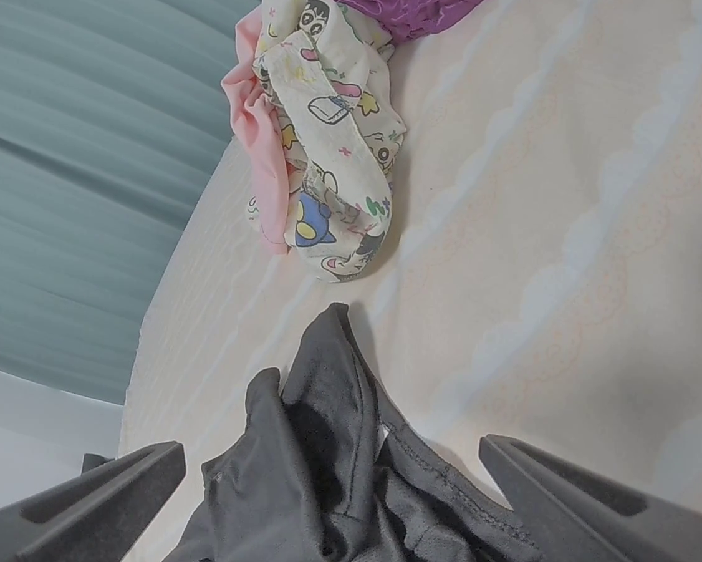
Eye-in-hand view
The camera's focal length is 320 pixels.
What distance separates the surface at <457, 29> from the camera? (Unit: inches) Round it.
9 in

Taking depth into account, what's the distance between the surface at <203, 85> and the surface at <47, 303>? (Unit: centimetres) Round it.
158 cm

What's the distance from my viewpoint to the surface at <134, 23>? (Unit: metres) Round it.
0.94 m

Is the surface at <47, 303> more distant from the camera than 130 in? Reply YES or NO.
NO

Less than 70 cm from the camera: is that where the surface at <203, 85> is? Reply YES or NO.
NO

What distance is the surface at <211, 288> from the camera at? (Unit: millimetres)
514 mm

